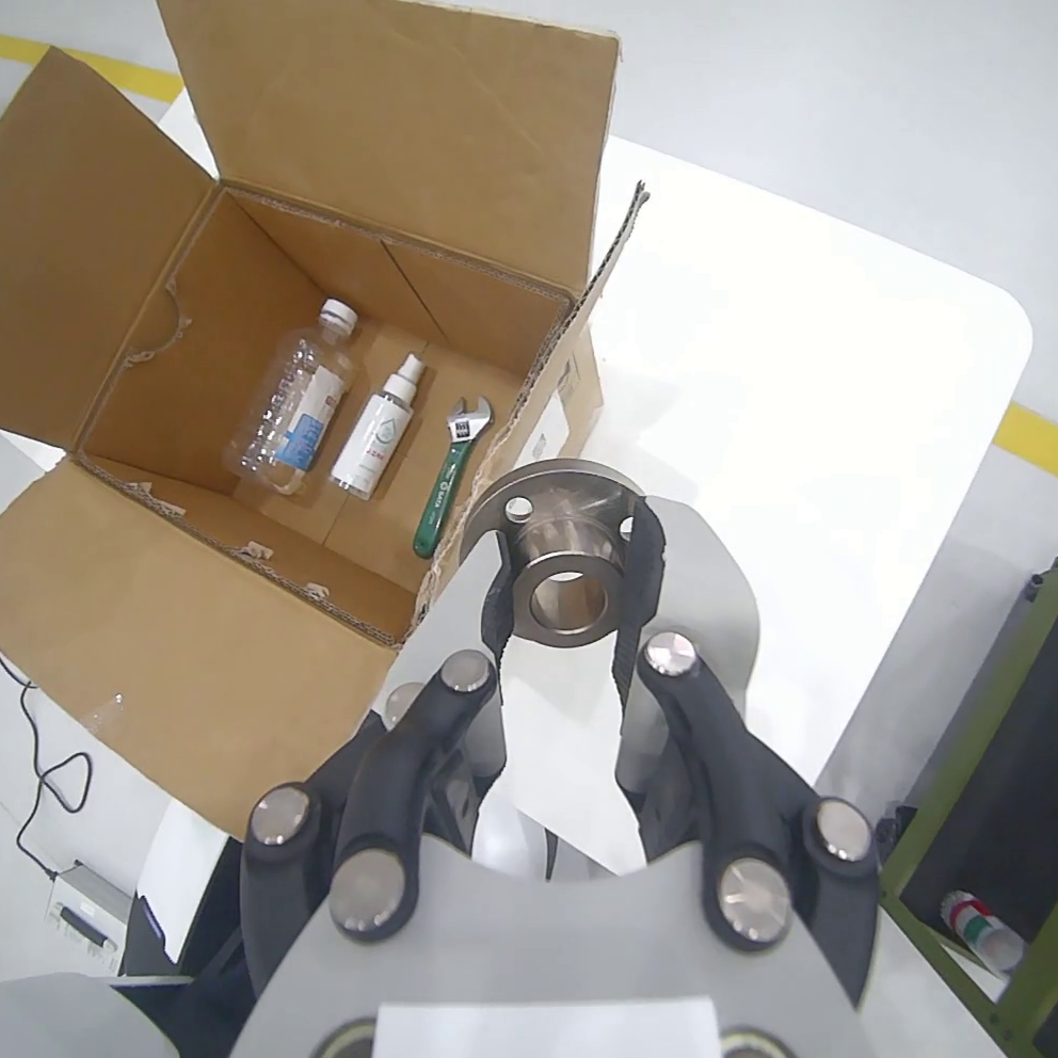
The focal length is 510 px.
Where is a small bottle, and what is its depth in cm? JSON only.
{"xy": [272, 451], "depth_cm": 43.6}
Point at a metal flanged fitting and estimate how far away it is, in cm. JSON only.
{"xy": [561, 514], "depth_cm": 12.7}
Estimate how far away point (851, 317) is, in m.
0.43
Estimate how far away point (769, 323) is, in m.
0.44
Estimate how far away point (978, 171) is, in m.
1.03
